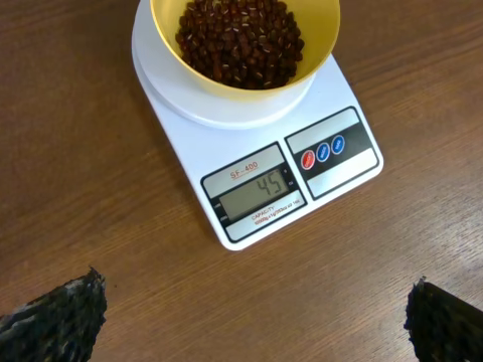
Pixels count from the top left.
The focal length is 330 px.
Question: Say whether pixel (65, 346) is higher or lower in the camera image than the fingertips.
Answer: In the camera image, pixel (65, 346) appears lower than the fingertips.

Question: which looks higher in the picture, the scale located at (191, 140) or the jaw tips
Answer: In the picture, the scale located at (191, 140) appears higher than the jaw tips.

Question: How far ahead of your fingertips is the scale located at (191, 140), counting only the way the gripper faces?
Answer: Roughly 16.3 cm ahead of the tips.

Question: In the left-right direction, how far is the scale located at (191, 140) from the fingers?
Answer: Maybe 5.2 cm left.

